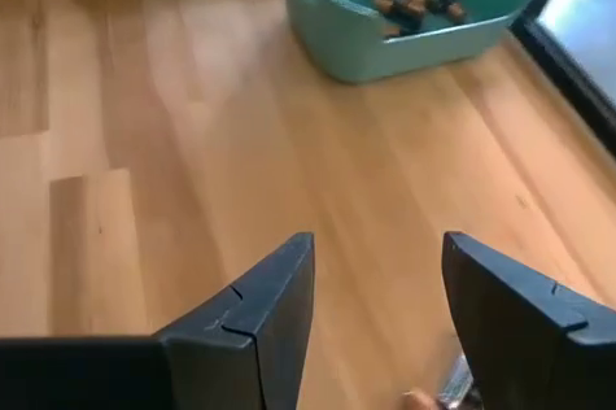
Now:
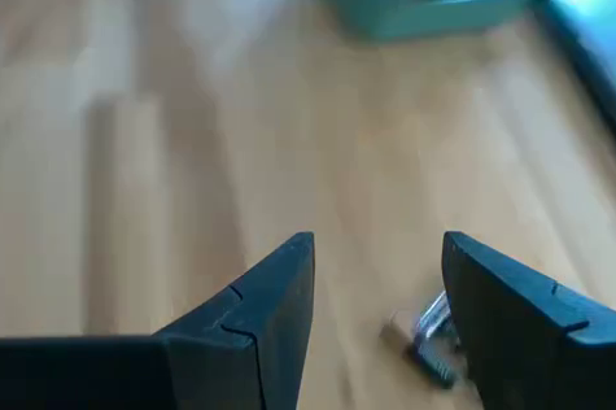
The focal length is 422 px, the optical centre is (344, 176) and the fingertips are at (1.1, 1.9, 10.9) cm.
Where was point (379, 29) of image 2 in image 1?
[360, 72]
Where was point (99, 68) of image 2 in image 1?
[66, 141]
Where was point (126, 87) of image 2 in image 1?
[96, 158]
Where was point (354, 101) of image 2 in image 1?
[340, 146]
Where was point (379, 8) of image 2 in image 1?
[360, 51]
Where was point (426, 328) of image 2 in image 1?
[449, 402]
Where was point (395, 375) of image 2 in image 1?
out of view
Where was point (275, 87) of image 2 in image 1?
[255, 141]
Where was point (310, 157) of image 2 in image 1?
[298, 210]
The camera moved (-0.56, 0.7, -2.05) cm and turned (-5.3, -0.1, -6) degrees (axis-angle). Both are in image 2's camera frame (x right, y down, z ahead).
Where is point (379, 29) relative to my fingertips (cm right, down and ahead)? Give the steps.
In image 1: (360, 72)
Lens distortion: small
Corrected for the turn = (360, 72) rotated by (5.3, 0.1, 6) degrees = (374, 32)
Parallax in x = 374 − 379 = -5 px, too small to triangulate
Estimated depth ≈ 33.7 cm
Right of the camera = (x − centre x) × depth ÷ focal length = (379 − 344) × 33.7 ÷ 422 = 2.8 cm
Down from the camera = (y − centre y) × depth ÷ focal length = (29 − 176) × 33.7 ÷ 422 = -11.7 cm
From the fingertips = (right, down, depth) − fingertips = (2.8, -11.7, 33.7) − (1.1, 1.9, 10.9) = (1.7, -13.6, 22.8) cm
Between the fingers? no
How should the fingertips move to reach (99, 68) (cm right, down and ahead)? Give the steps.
In image 1: (66, 141)
Lens distortion: small
Corrected for the turn = (66, 141) rotated by (5.3, 0.1, 6) degrees = (70, 72)
Parallax in x = 70 − 99 = -29 px
Pixels from centre = 70 − 344 = -274 px
Depth = (focal length × move right − pixels from centre × move ahead) ÷ parallax = (422 × (-0.56) − (-274) × (-2.05)) ÷ (-29) = (-236.32 − 561.7) ÷ (-29) = -798.02 ÷ (-29) = 27.5 cm
Right of the camera ≈ -16.2 cm
Down from the camera ≈ -7.1 cm
From the fingertips = (right, down, depth) − fingertips = (-16.2, -7.1, 27.5) − (1.1, 1.9, 10.9) = (-17.3, -9.0, 16.6) cm
Between the fingers? no
